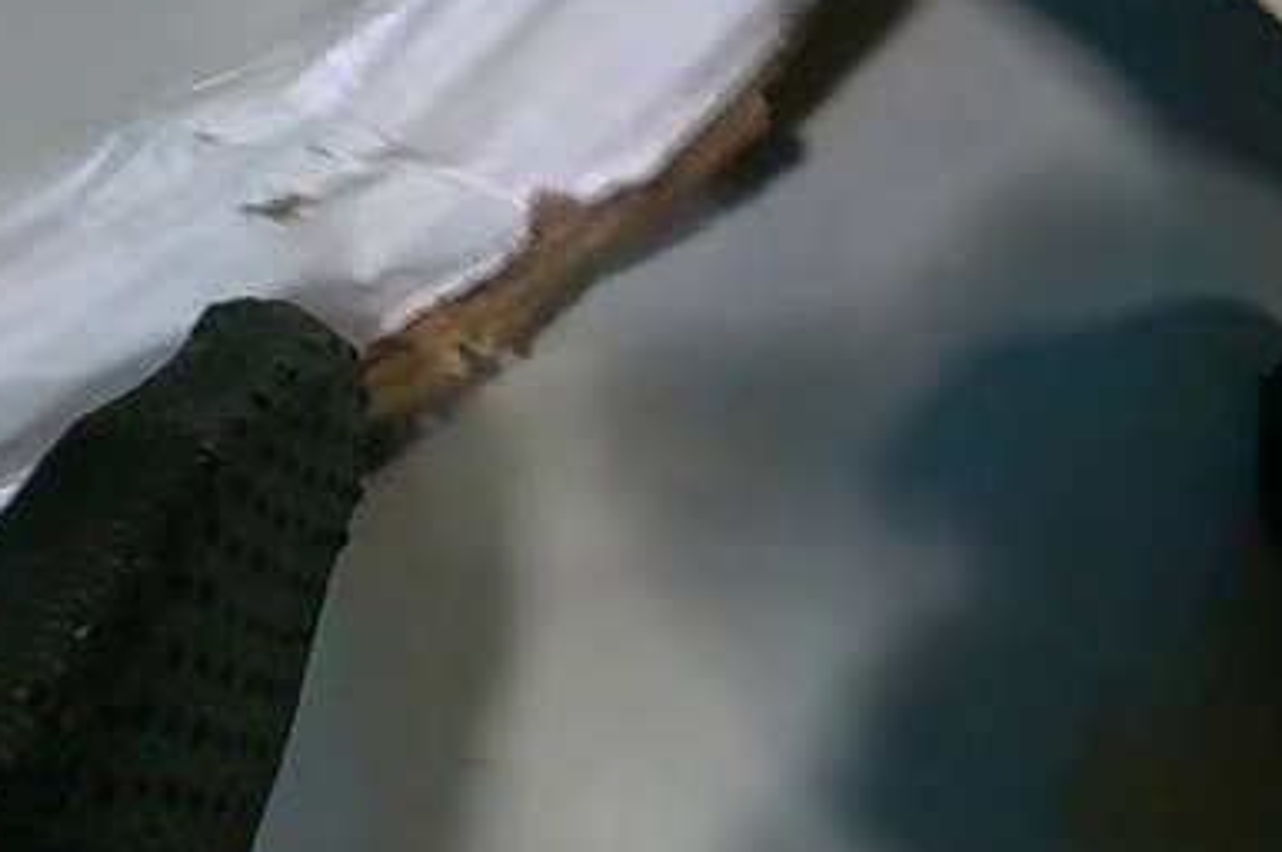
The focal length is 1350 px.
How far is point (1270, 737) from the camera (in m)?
0.089
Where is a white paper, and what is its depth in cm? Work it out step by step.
Pixel: (361, 178)
Edges: (226, 79), (378, 330)
Apparent size = sqrt((378 - 226)^2 + (330 - 79)^2) = 293 px
True size: about 2.2 cm
Distance = focal length * true size / apparent size = 1350 * 2.2 / 293 = 10.1 cm
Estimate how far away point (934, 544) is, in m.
0.097
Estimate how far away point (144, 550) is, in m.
0.065
